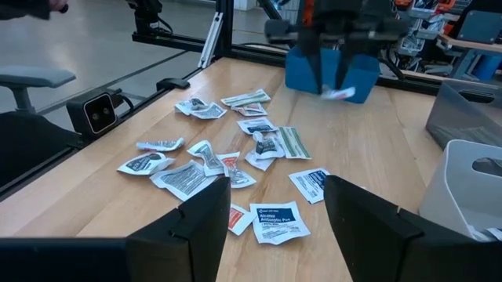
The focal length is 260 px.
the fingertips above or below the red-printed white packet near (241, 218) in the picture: above
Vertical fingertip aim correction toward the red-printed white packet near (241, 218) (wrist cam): down
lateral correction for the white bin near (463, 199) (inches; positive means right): 8.7
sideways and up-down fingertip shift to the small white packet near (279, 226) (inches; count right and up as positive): (0.6, -4.1)
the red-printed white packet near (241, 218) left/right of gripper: left
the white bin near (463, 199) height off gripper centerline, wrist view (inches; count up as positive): -4.0
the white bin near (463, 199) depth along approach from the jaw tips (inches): 5.6
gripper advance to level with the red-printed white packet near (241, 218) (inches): 4.2
